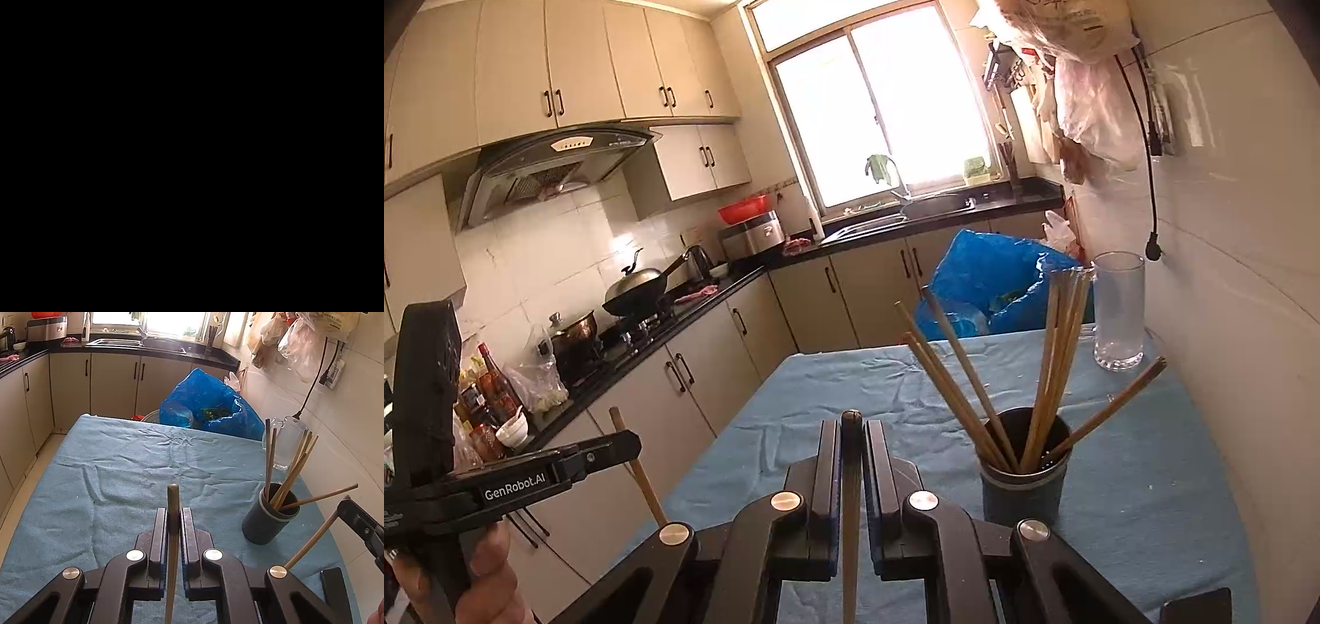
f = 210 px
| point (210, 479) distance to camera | 497 millimeters |
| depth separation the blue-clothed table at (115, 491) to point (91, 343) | 868 millimeters |
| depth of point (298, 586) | 58 millimeters |
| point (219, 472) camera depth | 522 millimeters |
